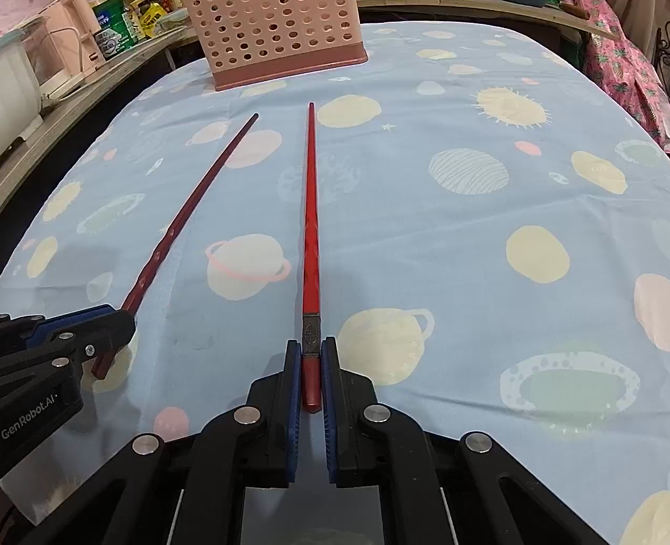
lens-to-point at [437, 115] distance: 9 in
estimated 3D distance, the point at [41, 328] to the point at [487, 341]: 8 in
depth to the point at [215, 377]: 5 in
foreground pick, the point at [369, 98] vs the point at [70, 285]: the point at [70, 285]
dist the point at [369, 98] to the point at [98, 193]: 10 in
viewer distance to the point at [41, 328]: 4 in
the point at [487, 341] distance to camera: 5 in
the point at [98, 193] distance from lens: 10 in
